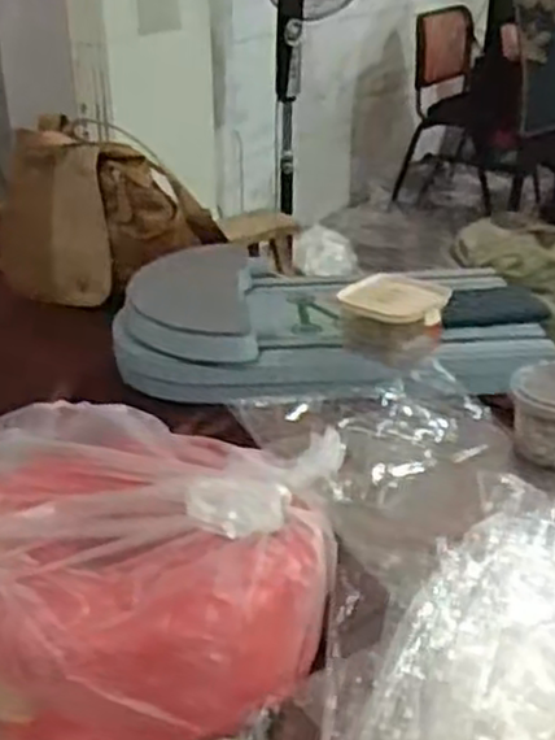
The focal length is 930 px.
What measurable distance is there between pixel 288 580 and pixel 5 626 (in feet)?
0.620

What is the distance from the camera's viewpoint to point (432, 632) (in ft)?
2.014

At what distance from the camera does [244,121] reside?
2.722m

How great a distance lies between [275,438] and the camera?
93.9cm

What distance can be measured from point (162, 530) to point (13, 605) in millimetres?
128

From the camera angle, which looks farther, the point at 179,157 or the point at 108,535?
the point at 179,157

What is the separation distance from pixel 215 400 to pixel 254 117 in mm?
1919

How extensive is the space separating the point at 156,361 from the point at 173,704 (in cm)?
50.2

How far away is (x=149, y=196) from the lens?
1.306 m

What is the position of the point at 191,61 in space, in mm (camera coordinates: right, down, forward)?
(-198, -696, 2156)

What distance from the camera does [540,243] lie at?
263.2cm

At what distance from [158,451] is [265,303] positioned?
483mm

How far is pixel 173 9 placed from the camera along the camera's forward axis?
207.2 cm

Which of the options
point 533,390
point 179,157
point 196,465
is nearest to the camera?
point 196,465

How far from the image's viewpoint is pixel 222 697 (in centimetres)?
62.2

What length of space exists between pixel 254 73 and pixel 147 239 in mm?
1489

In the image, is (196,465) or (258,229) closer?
(196,465)

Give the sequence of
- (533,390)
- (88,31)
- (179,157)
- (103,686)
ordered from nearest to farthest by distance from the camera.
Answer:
(103,686) < (533,390) < (88,31) < (179,157)

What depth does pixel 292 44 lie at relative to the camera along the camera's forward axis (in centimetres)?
238.3

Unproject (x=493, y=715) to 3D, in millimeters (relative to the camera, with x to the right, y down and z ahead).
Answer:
(138, 221, 591)

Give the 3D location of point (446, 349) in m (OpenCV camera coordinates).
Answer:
(0.188, -0.021, 1.059)

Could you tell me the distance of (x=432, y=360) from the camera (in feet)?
3.430

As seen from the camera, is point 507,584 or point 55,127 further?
point 55,127
